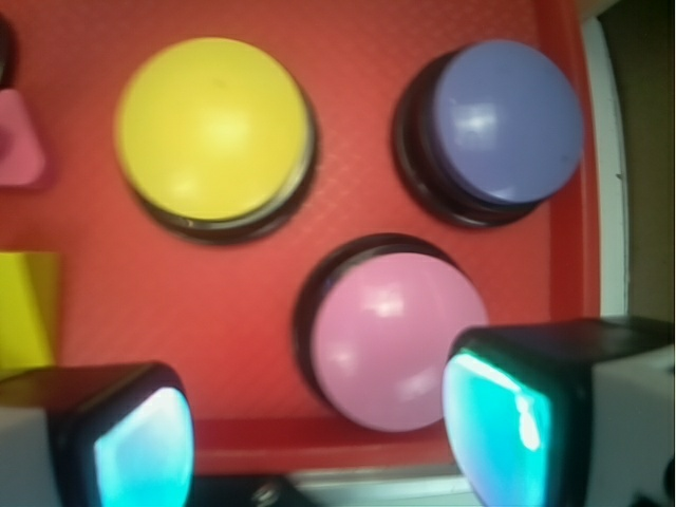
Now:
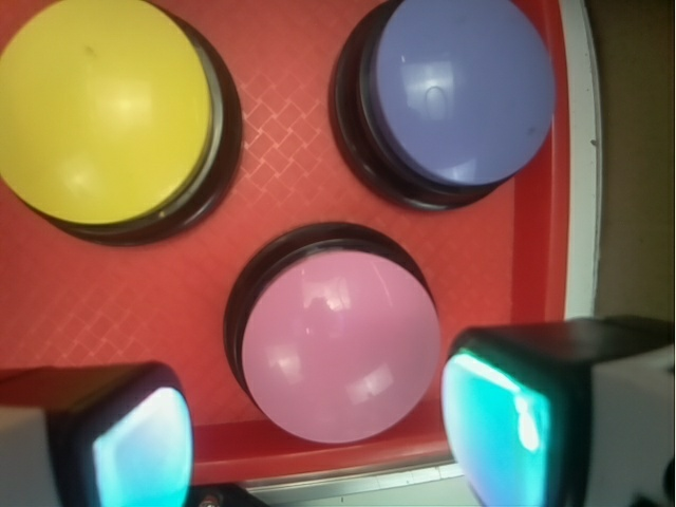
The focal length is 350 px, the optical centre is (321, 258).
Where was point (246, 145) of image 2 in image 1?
[320, 167]
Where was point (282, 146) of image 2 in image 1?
[351, 169]
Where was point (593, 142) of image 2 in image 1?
[618, 175]
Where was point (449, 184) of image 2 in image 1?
[494, 201]
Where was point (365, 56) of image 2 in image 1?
[424, 97]
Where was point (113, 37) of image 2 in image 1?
[231, 73]
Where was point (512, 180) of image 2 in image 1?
[548, 203]
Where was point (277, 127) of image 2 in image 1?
[347, 153]
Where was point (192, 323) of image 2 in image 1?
[262, 319]
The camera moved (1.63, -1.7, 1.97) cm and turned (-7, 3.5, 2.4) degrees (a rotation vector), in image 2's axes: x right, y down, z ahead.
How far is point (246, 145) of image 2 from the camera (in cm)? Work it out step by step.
Match in image 1: (320, 167)
Lens distortion: small
Corrected for the turn = (320, 167) rotated by (7, -3.5, -2.4) degrees = (293, 120)
Parallax in x = 293 − 246 = 47 px
Pixels from centre = 293 − 321 = -28 px
Depth = (focal length × move right − pixels from centre × move ahead) ÷ parallax = (350 × 1.63 − (-28) × 1.97) ÷ 47 = (570.5 − (-55.16)) ÷ 47 = 625.66 ÷ 47 = 13.3 cm
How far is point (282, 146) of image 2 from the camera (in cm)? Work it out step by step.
Match in image 1: (351, 169)
Lens distortion: small
Corrected for the turn = (351, 169) rotated by (7, -3.5, -2.4) degrees = (325, 121)
Parallax in x = 325 − 282 = 43 px
Pixels from centre = 325 − 321 = 4 px
Depth = (focal length × move right − pixels from centre × move ahead) ÷ parallax = (350 × 1.63 − 4 × 1.97) ÷ 43 = (570.5 − 7.88) ÷ 43 = 562.62 ÷ 43 = 13.1 cm
